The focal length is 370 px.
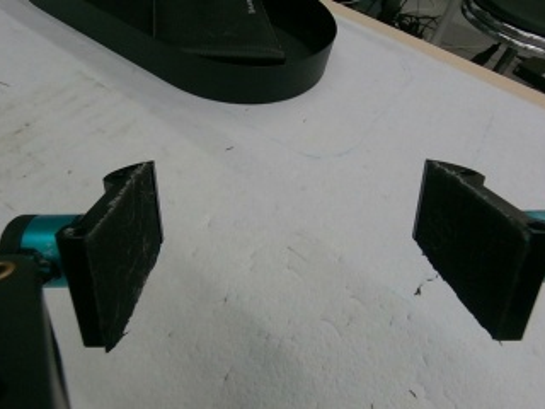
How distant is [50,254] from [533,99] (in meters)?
0.408

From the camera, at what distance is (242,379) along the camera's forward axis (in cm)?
14.7

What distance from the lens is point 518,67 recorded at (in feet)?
5.761

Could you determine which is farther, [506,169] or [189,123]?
[506,169]

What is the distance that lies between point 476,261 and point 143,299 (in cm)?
12.9

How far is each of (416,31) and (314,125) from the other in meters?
1.840

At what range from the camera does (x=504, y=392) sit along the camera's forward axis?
162 mm

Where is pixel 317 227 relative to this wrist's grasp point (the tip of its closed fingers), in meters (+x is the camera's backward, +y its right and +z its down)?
(-0.088, 0.020, 0.006)

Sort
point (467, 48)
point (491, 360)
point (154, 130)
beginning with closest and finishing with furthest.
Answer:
point (491, 360), point (154, 130), point (467, 48)

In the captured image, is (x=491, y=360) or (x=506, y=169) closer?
(x=491, y=360)

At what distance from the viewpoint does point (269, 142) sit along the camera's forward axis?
0.779 feet

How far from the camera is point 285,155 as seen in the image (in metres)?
0.231

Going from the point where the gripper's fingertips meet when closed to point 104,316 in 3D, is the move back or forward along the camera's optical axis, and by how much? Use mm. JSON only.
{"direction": "back", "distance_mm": 38}

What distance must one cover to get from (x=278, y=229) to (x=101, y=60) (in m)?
0.186

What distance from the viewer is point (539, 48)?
800 millimetres

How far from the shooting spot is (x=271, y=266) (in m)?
0.181

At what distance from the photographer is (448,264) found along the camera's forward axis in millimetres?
98

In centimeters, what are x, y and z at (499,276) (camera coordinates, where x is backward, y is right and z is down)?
(-8.0, 4.8, 1.5)

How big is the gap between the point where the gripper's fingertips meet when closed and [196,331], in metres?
0.073

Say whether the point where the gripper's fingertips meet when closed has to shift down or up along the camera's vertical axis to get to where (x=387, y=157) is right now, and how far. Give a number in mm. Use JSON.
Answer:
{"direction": "up", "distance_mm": 37}

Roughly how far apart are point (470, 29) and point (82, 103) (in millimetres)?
2262

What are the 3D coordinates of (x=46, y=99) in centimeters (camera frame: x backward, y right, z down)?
(-22.8, -14.3, -6.7)

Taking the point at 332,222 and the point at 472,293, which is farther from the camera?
the point at 332,222

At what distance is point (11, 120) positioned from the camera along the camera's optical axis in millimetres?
212

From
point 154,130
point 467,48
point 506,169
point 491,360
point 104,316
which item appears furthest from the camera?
point 467,48

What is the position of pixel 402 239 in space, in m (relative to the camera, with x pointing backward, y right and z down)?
(-0.206, 0.071, 0.019)

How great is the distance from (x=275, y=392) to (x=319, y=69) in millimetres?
219
